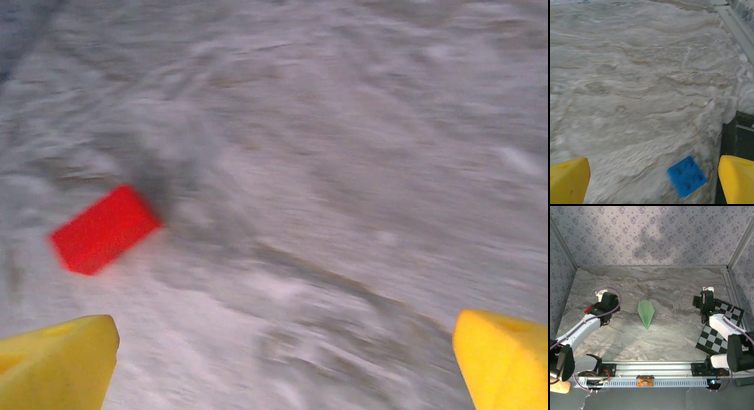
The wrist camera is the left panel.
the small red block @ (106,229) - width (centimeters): 4
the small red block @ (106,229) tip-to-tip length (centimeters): 6
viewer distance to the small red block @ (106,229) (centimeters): 22
